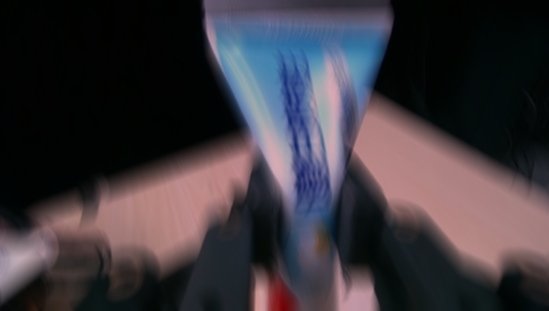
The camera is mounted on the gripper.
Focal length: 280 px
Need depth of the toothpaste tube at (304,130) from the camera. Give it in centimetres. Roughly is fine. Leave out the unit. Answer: 9
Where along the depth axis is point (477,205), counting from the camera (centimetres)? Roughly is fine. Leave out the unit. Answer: 32
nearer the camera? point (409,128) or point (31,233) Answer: point (31,233)
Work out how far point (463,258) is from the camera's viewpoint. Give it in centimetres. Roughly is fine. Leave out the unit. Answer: 28
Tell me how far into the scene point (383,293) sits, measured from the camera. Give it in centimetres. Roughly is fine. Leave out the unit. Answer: 7
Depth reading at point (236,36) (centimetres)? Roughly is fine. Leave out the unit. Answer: 9
